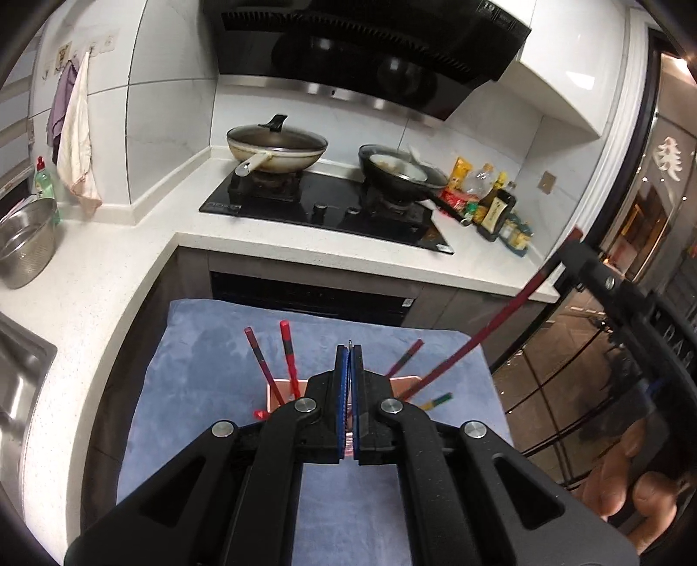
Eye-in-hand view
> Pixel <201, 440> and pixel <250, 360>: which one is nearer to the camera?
pixel <201, 440>
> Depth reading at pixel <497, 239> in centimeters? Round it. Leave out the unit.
105
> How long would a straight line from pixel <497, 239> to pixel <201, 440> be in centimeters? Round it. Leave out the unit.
124
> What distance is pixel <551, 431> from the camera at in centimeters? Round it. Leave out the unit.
125
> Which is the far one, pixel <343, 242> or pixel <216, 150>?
pixel <216, 150>
